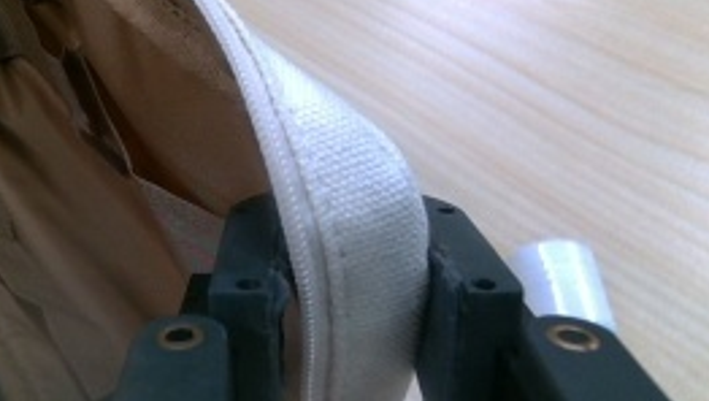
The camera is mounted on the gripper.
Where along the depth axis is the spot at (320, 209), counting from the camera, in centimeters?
7.6 centimeters.
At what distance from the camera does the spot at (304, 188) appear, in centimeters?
7.6 centimeters.
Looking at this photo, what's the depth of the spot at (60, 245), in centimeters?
18.1 centimeters.
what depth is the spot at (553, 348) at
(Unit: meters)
0.071 meters.
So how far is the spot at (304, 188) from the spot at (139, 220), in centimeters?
12.5 centimeters.
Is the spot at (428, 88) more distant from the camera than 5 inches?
Yes.
